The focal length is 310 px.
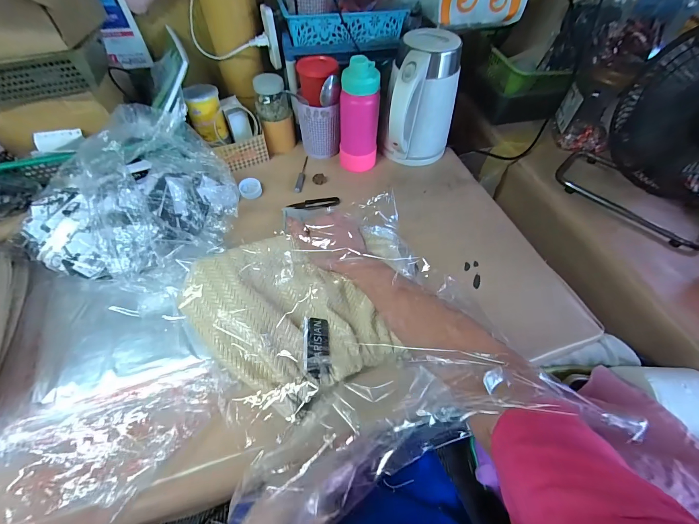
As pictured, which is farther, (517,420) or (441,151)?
(441,151)

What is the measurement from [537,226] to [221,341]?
68.8cm

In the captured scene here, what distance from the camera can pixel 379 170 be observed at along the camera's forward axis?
670mm

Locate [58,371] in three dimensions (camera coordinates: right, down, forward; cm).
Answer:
(-37.2, 14.0, 39.7)

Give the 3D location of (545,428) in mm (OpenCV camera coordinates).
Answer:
(143, 122, 226)

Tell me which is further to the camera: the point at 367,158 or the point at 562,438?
the point at 367,158

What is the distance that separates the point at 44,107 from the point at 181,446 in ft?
2.051

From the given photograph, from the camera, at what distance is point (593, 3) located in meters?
0.675

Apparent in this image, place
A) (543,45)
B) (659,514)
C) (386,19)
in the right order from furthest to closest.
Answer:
(543,45) > (386,19) > (659,514)

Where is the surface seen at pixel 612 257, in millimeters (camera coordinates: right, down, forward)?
(499, -9, 588)

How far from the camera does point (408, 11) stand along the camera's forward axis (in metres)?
0.606

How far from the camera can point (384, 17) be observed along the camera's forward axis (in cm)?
59.7

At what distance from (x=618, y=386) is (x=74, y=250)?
2.647 feet

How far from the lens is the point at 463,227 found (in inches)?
23.05

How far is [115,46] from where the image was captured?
641 millimetres

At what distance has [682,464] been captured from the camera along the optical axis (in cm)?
36.1

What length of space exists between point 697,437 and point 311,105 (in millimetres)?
746

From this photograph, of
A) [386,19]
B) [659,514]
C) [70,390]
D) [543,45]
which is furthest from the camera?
[543,45]

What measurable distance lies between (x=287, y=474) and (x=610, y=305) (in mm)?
613

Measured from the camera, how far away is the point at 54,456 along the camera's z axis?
1.065 feet

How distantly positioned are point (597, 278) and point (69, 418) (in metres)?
0.846

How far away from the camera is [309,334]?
394 mm

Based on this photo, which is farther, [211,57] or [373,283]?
[211,57]
